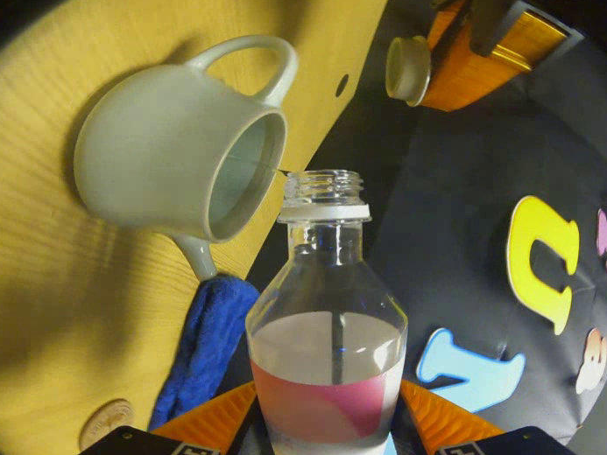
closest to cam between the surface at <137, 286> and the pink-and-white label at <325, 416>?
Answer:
pink-and-white label at <325, 416>
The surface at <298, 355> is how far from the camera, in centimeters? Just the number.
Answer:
7.9
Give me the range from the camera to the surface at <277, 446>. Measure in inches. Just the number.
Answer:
3.6
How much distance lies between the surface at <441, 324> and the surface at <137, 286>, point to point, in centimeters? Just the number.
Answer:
43.7
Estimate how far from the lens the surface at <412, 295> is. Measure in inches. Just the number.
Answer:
16.1
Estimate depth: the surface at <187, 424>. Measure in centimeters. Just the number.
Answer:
7.5
